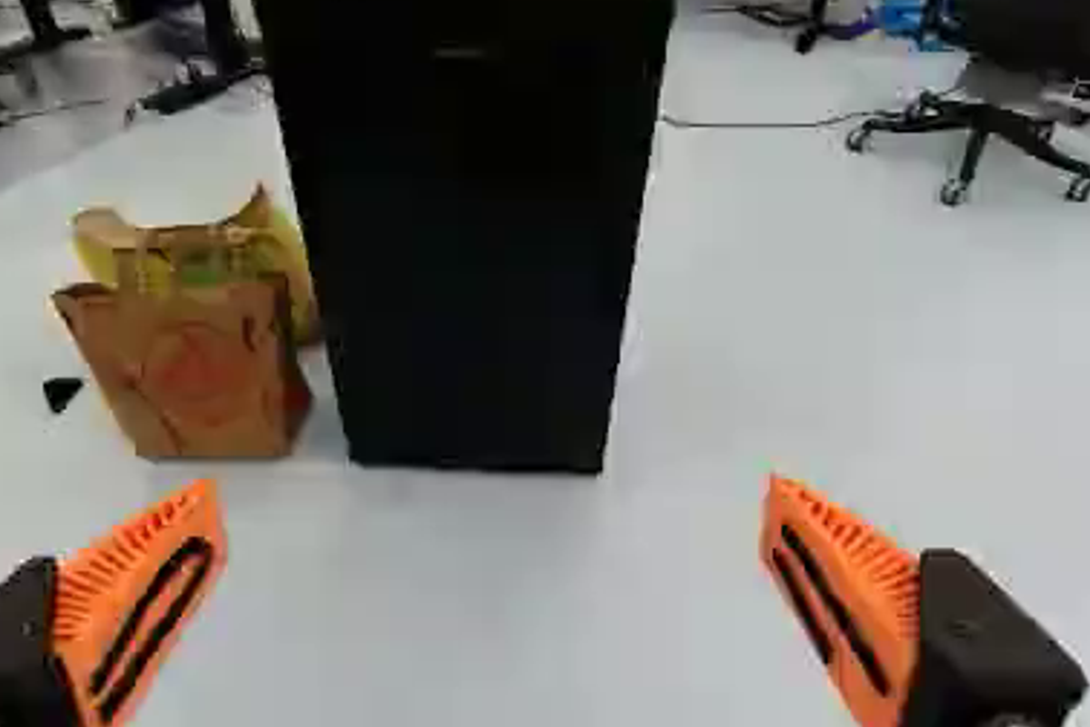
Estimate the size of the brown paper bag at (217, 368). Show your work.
Actual span ≈ 33.4 cm
Opposite edges: (93, 373), (297, 366)
Apparent span = √((297 - 93)² + (373 - 366)²) = 204 px
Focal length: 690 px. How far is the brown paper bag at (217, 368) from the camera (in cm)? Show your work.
Depth = focal length × actual span / apparent span = 690 × 33.4 / 204 = 113.0 cm
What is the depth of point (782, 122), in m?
2.33
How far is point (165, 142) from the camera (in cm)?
226.8
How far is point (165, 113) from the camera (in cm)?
245.2
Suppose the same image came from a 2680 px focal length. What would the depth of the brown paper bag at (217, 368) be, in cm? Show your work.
Depth = focal length × actual span / apparent span = 2680 × 33.4 / 204 = 438.8 cm
